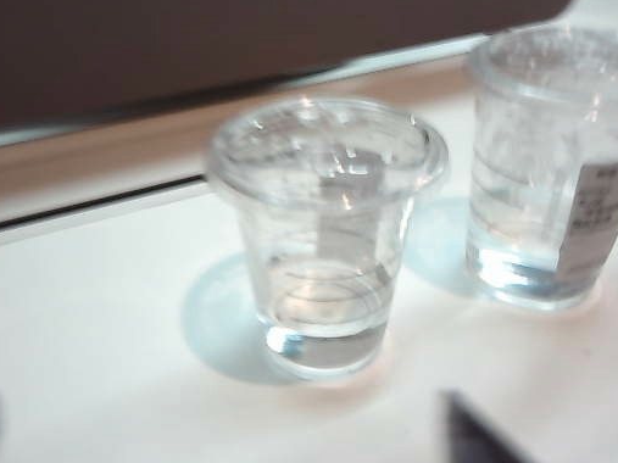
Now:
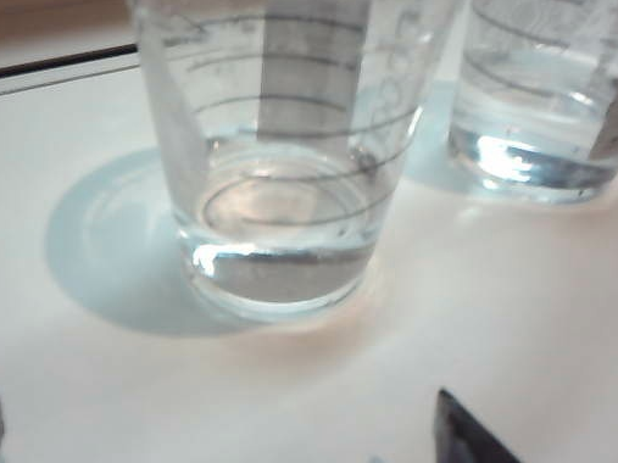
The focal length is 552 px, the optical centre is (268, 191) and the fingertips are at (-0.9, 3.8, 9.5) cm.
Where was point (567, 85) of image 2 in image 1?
[528, 231]
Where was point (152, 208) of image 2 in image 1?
[247, 296]
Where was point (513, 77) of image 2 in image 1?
[494, 220]
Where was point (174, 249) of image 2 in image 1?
[257, 326]
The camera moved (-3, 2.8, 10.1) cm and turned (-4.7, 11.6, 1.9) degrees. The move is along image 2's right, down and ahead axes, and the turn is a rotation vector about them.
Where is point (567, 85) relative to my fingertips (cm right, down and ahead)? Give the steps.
Match in image 1: (528, 231)
Lens distortion: small
Without the rotation = (528, 231) rotated by (4.7, -11.6, -1.9) degrees = (402, 178)
Disparity in x = 402 - 567 = -165 px
Pixels from centre = 402 - 268 = 134 px
Depth = (focal length · move right - pixels from centre · move ahead) / disparity = (552 · (-3) - 134 · 10.1) / (-165) = (-1656 - 1353.4) / (-165) = -3009.4 / (-165) = 18.2 cm
Right of the camera = (x - centre x) · depth / focal length = (567 - 268) · 18.2 / 552 = 9.9 cm
Down from the camera = (y - centre y) · depth / focal length = (85 - 191) · 18.2 / 552 = -3.5 cm
From the fingertips = (right, down, depth) - fingertips = (9.9, -3.5, 18.2) - (-0.9, 3.8, 9.5) = (10.8, -7.3, 8.7) cm
Would closing now pinch that exact spot? no
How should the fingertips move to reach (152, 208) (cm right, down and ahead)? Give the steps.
Match in image 1: (247, 296)
Lens distortion: small
Without the rotation = (247, 296) rotated by (4.7, -11.6, -1.9) degrees = (136, 254)
Disparity in y = 254 - 208 = 46 px
Pixels from centre = 254 - 191 = 63 px
Depth = (focal length · move down - pixels from centre · move ahead) / disparity = (552 · 2.8 - 63 · 10.1) / 46 = (1545.6 - 636.3) / 46 = 909.3 / 46 = 19.8 cm
Right of the camera = (x - centre x) · depth / focal length = (152 - 268) · 19.8 / 552 = -4.2 cm
Down from the camera = (y - centre y) · depth / focal length = (208 - 191) · 19.8 / 552 = 0.6 cm
From the fingertips = (right, down, depth) - fingertips = (-4.2, 0.6, 19.8) - (-0.9, 3.8, 9.5) = (-3.3, -3.2, 10.3) cm
Would closing now pinch that exact spot? no
